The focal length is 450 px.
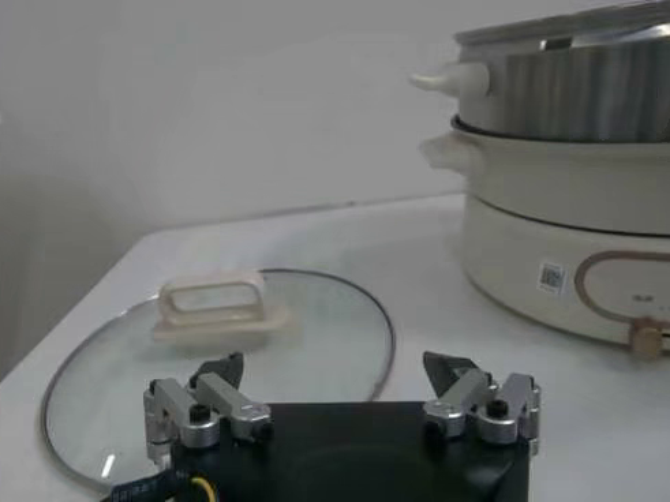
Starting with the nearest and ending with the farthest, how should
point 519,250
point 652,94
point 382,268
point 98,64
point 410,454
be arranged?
point 410,454, point 652,94, point 519,250, point 382,268, point 98,64

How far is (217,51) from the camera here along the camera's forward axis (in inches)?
23.80

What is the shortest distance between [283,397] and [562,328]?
0.695ft

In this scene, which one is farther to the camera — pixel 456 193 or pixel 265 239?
pixel 456 193

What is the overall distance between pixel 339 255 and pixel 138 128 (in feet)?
1.183

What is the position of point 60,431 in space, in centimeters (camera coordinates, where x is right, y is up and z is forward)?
(-19.2, -12.7, 30.1)

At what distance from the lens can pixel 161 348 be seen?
0.387 meters

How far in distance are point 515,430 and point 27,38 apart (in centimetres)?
73.1

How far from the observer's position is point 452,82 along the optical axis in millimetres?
337

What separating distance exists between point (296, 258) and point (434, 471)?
42.4 centimetres

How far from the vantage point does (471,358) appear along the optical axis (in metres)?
0.337

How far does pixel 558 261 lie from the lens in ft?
1.053

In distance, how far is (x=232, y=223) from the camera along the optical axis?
0.693 metres

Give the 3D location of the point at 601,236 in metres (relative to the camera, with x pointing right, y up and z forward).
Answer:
(0.171, 0.009, 0.297)

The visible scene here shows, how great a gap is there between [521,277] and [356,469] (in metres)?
0.261

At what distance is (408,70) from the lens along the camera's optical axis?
0.630 meters

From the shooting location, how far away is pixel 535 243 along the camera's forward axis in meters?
0.331

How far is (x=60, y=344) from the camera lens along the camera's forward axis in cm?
41.5

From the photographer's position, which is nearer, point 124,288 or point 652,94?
point 652,94

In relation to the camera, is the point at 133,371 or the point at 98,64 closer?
the point at 133,371

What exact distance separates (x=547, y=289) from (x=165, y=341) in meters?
0.318

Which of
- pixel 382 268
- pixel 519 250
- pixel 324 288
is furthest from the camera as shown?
pixel 382 268

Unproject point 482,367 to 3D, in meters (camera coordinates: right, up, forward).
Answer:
(0.105, -0.084, 0.325)
